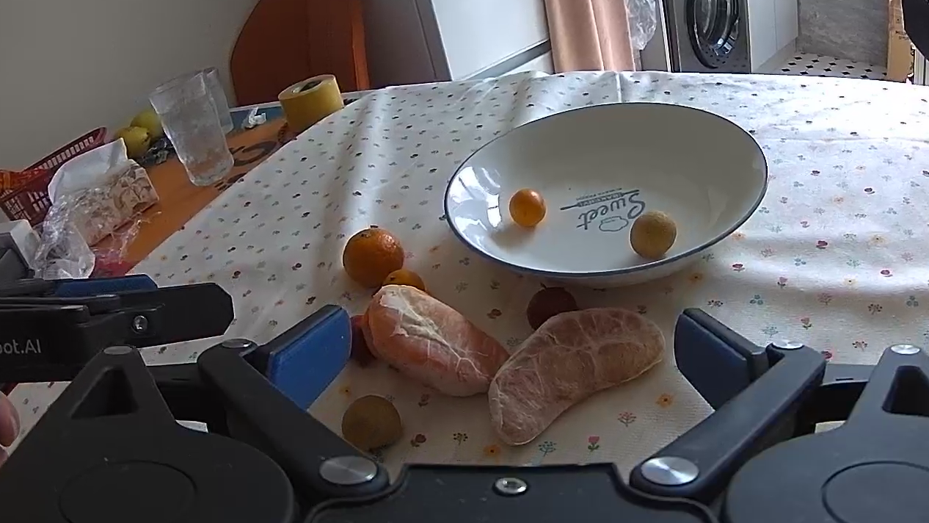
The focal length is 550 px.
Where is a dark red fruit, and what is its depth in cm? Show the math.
Pixel: (551, 306)
Opposite edges: (527, 314), (572, 294)
Size in the image = √((572 − 527)² + (314 − 294)²) = 49 px
Real size ≈ 2.5 cm
Depth = focal length × real size / size in the image = 550 × 2.5 / 49 = 28.1 cm
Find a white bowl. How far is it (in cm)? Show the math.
Pixel: (729, 156)
Opposite edges: (444, 217), (768, 174)
Size in the image = √((768 − 444)² + (217 − 174)²) = 327 px
Real size ≈ 19.6 cm
Depth = focal length × real size / size in the image = 550 × 19.6 / 327 = 33.0 cm
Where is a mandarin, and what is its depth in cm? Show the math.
Pixel: (371, 256)
Opposite edges: (348, 277), (394, 236)
Size in the image = √((394 − 348)² + (277 − 236)²) = 62 px
Real size ≈ 4.0 cm
Depth = focal length × real size / size in the image = 550 × 4.0 / 62 = 35.5 cm
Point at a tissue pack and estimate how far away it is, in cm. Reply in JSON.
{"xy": [106, 192], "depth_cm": 50.5}
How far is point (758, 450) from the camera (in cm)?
6.1
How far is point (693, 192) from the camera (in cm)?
34.8
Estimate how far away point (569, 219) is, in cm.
36.0
